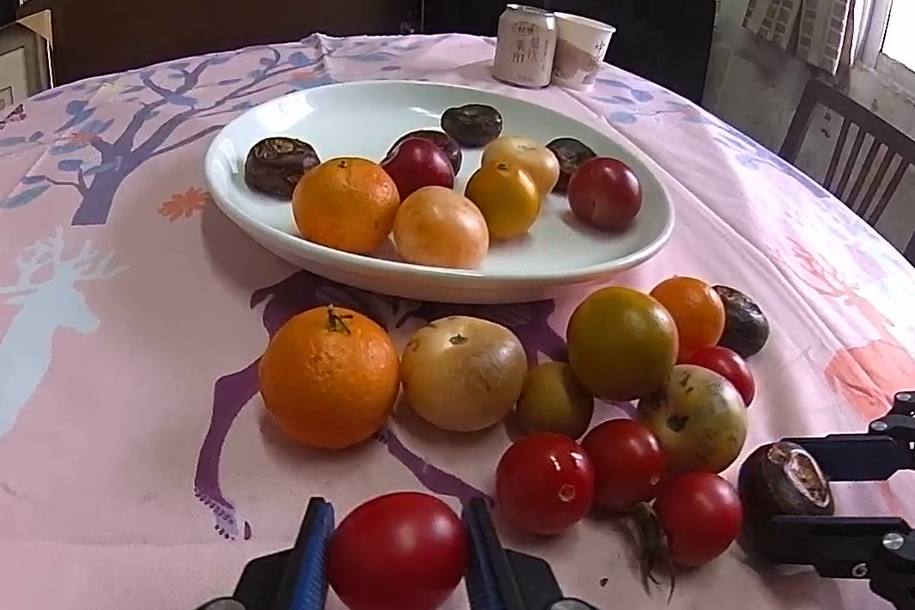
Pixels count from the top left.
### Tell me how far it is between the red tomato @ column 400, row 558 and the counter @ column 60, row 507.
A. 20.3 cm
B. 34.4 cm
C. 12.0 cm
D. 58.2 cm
C.

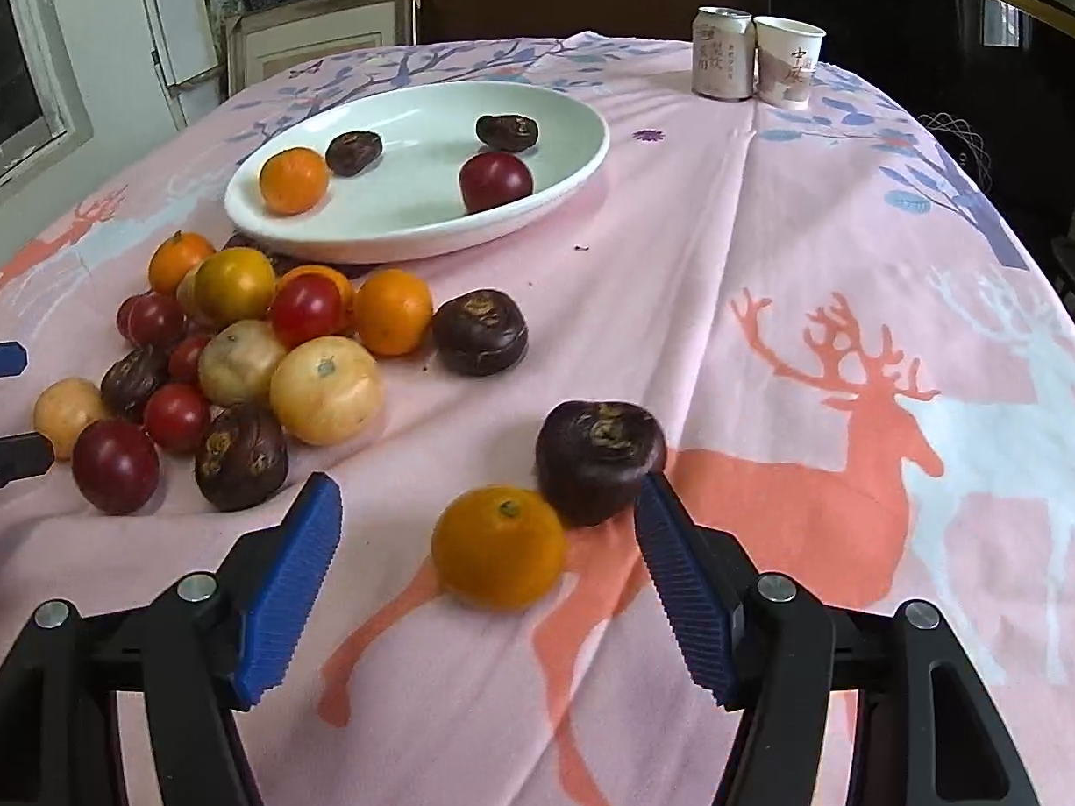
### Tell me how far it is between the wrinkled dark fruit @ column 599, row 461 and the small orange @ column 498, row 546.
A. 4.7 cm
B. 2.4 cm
A.

